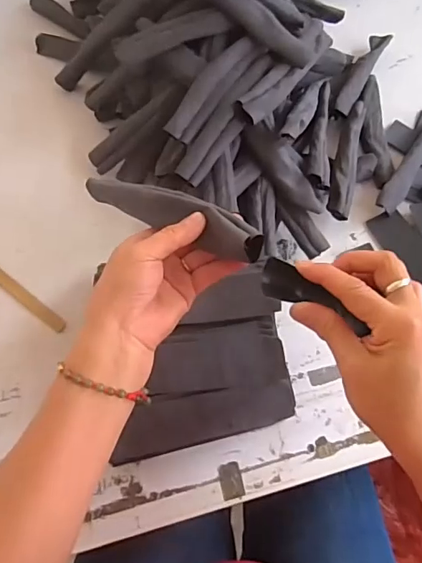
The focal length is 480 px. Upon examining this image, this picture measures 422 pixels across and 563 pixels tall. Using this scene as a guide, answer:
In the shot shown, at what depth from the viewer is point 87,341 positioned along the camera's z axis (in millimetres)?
358

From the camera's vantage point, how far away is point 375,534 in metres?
0.554

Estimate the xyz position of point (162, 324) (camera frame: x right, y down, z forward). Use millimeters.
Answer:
(-37, 32, 380)

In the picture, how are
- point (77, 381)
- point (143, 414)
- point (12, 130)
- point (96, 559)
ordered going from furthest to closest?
point (12, 130) > point (96, 559) > point (143, 414) > point (77, 381)

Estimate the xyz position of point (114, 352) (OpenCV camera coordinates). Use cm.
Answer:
(-6.8, 4.9, 35.7)

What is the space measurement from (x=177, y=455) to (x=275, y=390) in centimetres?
12.7

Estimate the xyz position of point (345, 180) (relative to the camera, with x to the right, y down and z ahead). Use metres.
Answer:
(0.170, -0.127, 0.587)

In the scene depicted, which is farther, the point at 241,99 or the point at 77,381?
the point at 241,99

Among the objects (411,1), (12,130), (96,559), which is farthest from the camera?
(411,1)

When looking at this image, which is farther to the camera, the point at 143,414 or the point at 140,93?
the point at 140,93

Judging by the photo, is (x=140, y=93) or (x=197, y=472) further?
(x=140, y=93)

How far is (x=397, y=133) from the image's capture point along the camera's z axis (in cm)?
65.0

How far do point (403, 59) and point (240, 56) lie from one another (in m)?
0.335

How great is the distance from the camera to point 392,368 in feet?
0.995

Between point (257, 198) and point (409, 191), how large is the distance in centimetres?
21.7

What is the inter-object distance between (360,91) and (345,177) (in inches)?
6.39

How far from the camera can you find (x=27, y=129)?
67.5 cm

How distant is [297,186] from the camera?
1.828 ft

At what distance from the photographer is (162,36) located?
54.0 centimetres

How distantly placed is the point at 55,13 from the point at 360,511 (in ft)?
2.653

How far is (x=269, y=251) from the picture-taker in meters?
0.543

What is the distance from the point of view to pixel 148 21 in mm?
559

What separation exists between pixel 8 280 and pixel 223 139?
299 millimetres
